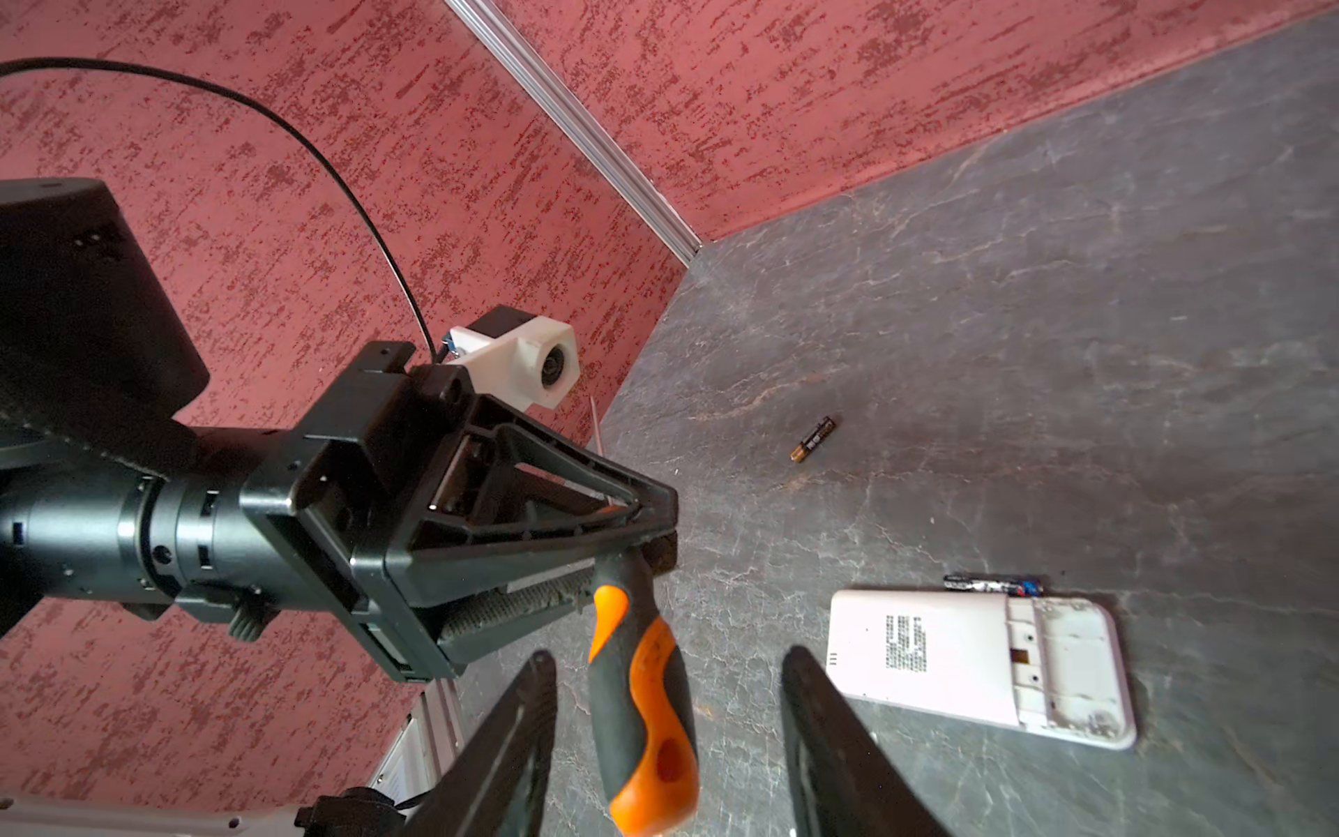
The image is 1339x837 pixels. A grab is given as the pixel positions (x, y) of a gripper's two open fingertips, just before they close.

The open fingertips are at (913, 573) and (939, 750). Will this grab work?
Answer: Yes

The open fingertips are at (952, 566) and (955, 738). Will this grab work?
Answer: Yes

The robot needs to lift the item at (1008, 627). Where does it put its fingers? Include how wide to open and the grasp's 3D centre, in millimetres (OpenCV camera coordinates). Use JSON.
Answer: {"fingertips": [[950, 559], [961, 749]], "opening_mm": 86, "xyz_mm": [152, 116, 243]}

